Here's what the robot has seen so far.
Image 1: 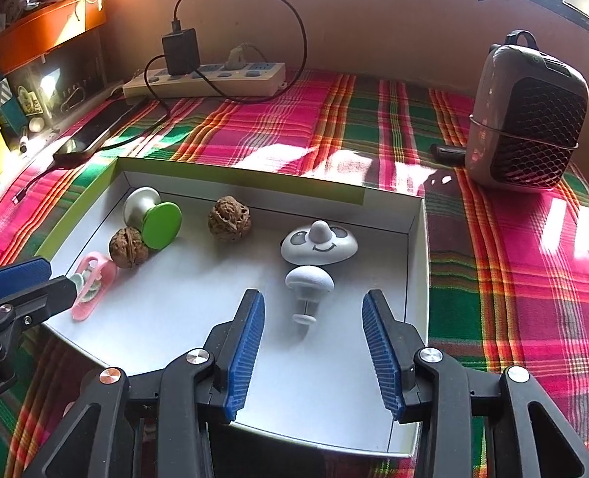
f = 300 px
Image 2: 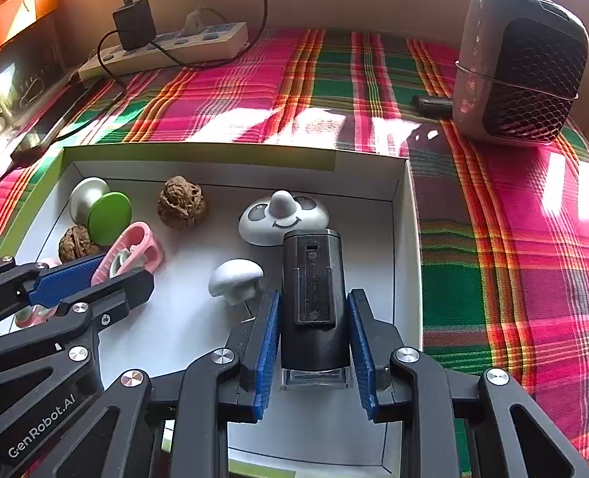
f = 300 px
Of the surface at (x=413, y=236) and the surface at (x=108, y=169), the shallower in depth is the surface at (x=413, y=236).
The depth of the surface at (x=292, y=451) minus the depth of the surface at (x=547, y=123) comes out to -6cm.
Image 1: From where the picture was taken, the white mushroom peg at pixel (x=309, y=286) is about 15cm away.
